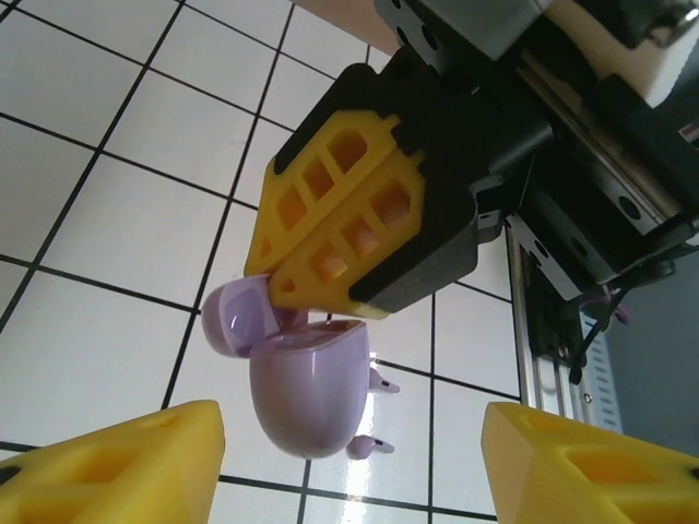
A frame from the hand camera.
Checking: how far is the spot at pixel column 264, row 292 from my camera right now, in cm?
~12.3 cm
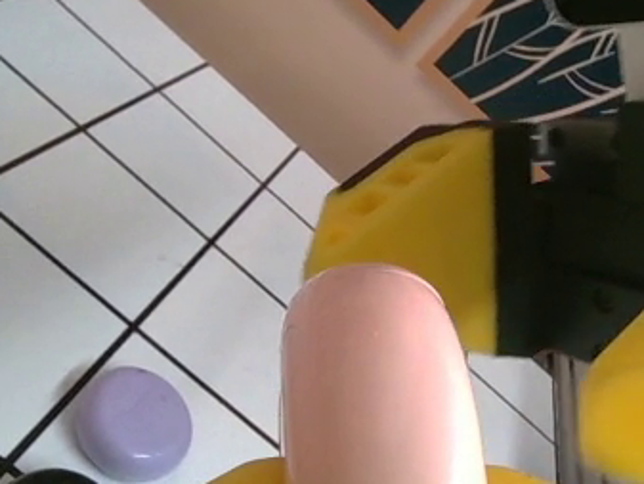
Checking: how far is the spot at pixel column 537, row 351 from my camera right now, in cm?
~20.1 cm
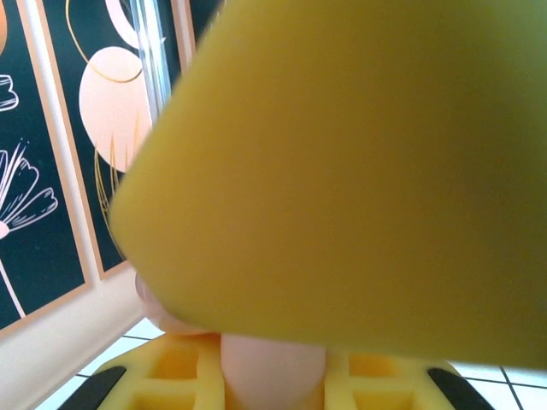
Checking: how far is the spot at pixel column 107, row 209 from my camera right now, in cm?
~63.1 cm
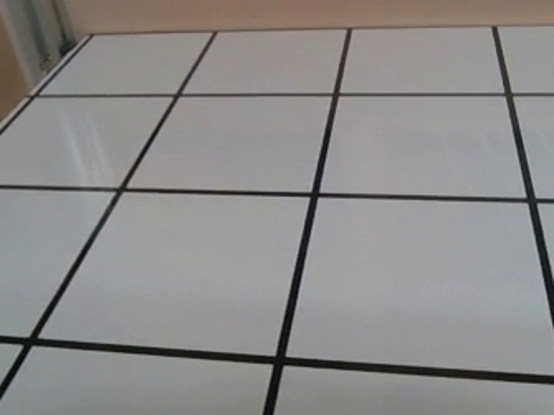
Checking: how far is the spot at pixel column 422, row 50 from my camera right now, in cm?
~43.0 cm
